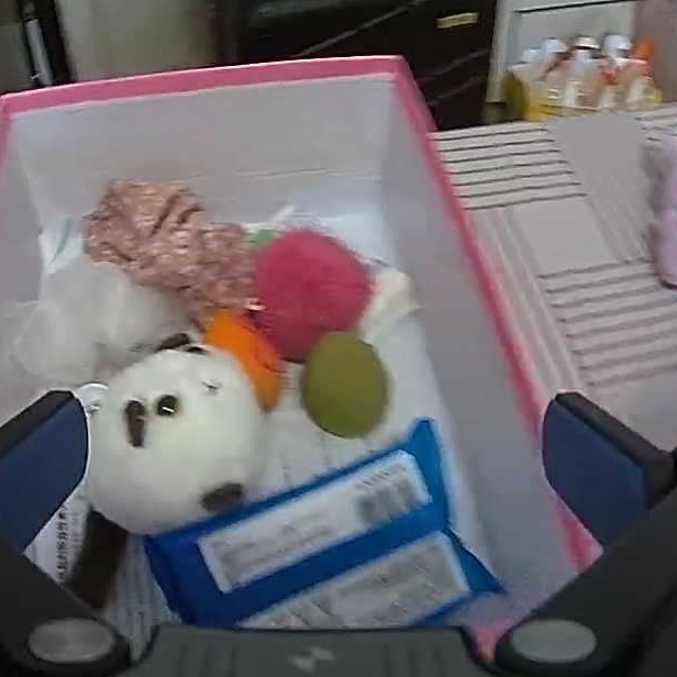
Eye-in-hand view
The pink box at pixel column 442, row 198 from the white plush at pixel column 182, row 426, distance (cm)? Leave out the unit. 14.4
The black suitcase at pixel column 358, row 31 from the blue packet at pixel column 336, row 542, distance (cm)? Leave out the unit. 74.2
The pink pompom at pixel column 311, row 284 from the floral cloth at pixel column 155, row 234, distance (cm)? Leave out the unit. 7.8
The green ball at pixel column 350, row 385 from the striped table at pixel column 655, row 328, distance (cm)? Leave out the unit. 18.2
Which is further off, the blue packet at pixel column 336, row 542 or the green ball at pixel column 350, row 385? green ball
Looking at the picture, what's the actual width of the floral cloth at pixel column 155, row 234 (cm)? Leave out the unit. 4.7
